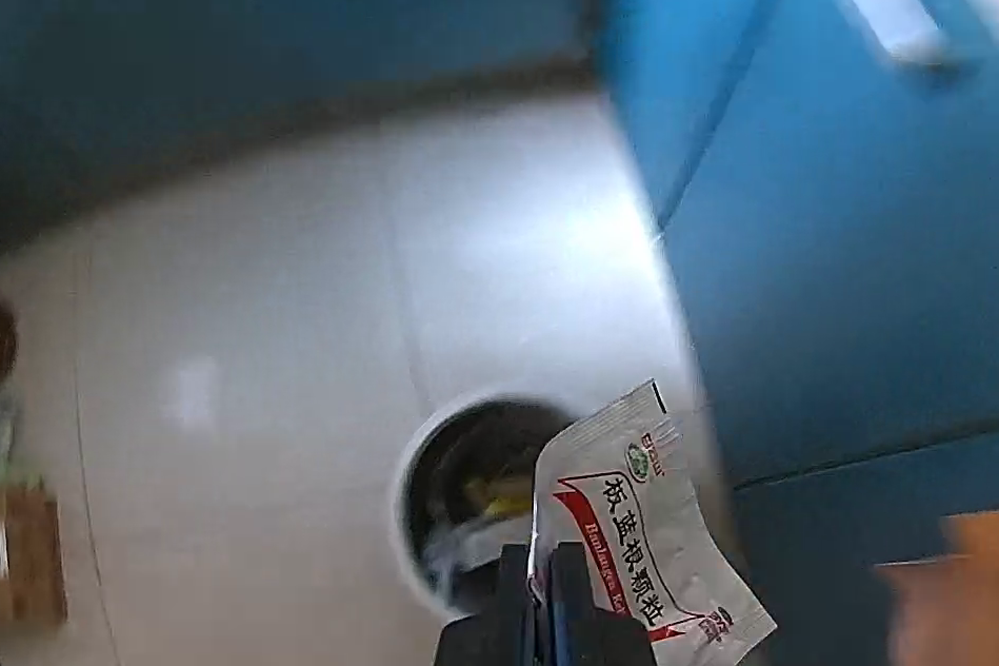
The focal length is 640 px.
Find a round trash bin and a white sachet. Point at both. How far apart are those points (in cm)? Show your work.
Round trash bin: at (465, 459), depth ≈ 74.1 cm
White sachet: at (637, 530), depth ≈ 13.3 cm
Difference in the image plane ≈ 11.0 cm
Depth difference = 74.1 - 13.3 = 60.8 cm
Total distance = √(difference in the image plane² + depth difference²) = √(11.0² + 60.8²) = 61.8 cm
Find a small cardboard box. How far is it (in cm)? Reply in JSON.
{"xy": [14, 556], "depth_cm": 69.8}
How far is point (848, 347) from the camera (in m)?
0.422
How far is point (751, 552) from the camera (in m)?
0.709
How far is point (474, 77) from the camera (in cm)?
93.1
